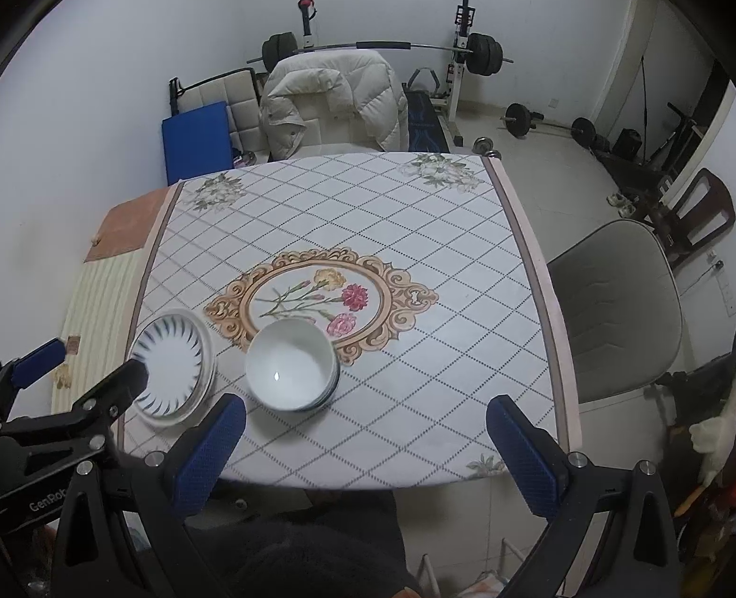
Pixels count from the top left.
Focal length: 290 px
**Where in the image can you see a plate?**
(174, 366)

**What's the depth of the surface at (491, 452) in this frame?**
359mm

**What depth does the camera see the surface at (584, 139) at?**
1822mm

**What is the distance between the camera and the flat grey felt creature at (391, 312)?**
I can't see the flat grey felt creature here.

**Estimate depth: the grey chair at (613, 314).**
474mm

